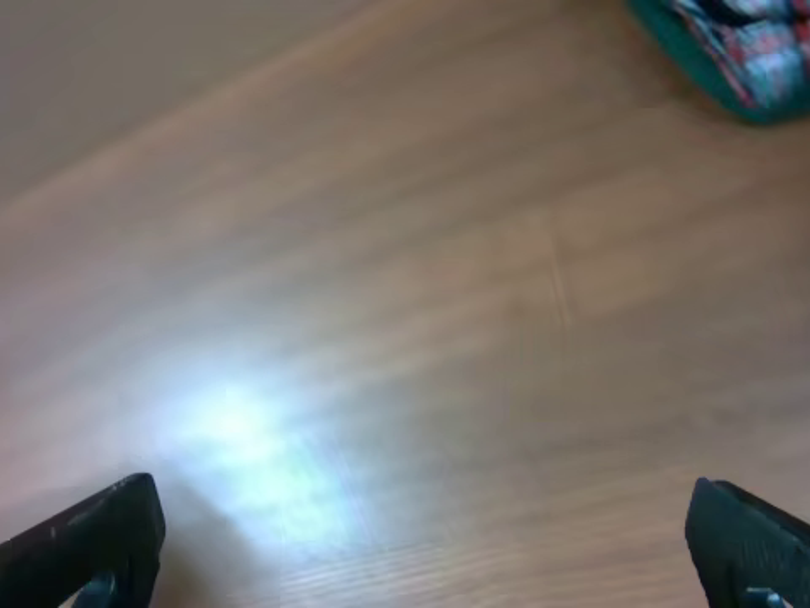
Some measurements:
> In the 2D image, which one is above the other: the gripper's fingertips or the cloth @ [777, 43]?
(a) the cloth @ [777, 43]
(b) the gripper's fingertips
a
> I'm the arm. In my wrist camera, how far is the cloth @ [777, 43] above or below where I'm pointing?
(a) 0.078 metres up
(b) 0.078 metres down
a
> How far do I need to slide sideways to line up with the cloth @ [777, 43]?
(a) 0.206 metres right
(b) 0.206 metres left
a
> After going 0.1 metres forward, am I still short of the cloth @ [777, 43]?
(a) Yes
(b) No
a
